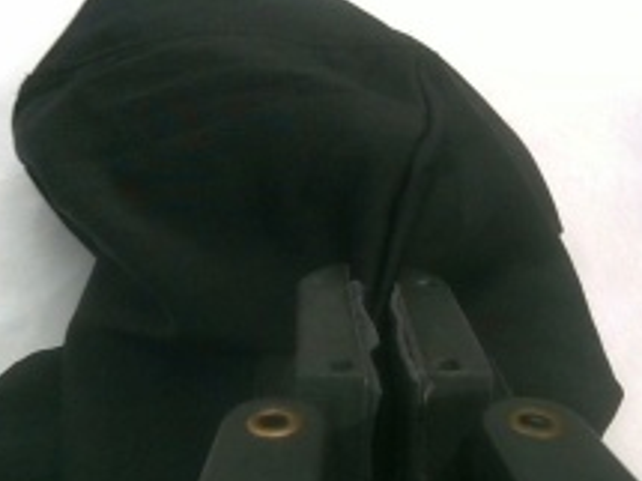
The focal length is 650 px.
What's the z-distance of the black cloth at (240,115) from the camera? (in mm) 145 mm.
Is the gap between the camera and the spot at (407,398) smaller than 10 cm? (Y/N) Y.
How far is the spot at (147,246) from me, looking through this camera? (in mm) 139 mm.
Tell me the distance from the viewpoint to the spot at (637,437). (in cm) 19.4 cm.
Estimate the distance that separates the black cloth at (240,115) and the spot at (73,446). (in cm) 7.7 cm.
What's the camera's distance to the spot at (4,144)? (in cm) 17.0 cm.
